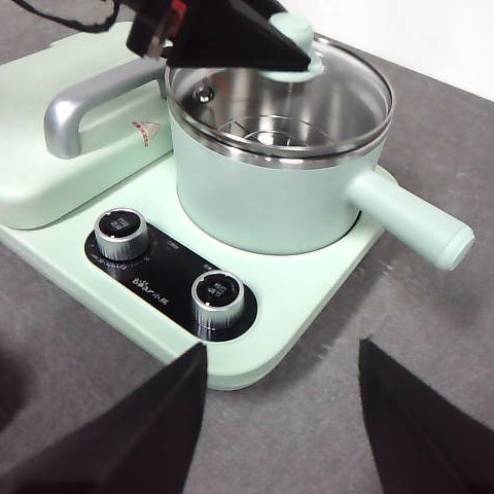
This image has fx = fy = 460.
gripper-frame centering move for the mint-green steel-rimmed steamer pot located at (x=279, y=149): 2 mm to the left, then 26 mm up
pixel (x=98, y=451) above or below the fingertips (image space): below
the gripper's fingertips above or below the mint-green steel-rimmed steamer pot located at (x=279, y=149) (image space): below
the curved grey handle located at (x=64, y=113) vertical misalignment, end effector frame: 41 mm up
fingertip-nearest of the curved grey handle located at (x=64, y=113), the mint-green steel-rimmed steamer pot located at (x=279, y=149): mint-green steel-rimmed steamer pot
